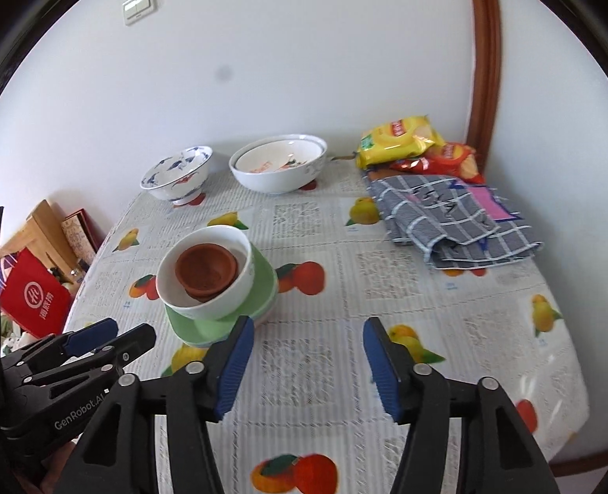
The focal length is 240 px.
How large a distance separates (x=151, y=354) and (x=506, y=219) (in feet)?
1.90

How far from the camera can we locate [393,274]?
30.3 cm

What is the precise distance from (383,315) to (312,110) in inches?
18.59

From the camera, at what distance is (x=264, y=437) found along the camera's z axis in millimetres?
181

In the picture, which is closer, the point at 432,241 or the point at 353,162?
the point at 432,241

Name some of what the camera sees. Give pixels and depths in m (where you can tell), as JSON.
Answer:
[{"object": "red bag", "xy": [34, 303]}, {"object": "white bowl", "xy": [226, 303], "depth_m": 0.229}, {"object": "green plates", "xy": [210, 330], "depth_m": 0.237}, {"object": "clay bowls", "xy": [206, 269], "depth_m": 0.269}]

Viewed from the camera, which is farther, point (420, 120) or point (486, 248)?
point (420, 120)

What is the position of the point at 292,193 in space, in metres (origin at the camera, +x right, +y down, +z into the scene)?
(-0.022, -0.101, 0.454)

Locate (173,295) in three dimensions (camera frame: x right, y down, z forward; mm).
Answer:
(-149, 53, 242)

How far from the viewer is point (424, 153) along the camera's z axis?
0.43 meters

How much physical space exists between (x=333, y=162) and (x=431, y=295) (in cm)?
38.3

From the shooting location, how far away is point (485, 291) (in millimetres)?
260

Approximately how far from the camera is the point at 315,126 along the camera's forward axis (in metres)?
0.53

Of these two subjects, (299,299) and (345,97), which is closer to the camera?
(299,299)

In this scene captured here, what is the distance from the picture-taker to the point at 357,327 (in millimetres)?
259

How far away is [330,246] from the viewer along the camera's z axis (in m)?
0.35

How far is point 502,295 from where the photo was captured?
0.25 m

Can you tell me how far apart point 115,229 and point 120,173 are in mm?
208
